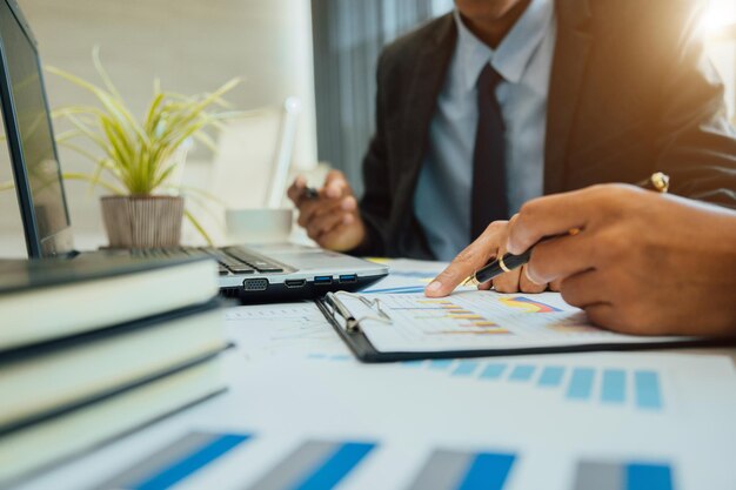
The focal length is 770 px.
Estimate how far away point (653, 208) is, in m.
0.501
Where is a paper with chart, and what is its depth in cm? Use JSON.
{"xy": [480, 323], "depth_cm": 52.4}
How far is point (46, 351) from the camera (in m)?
0.341
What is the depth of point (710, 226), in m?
0.503
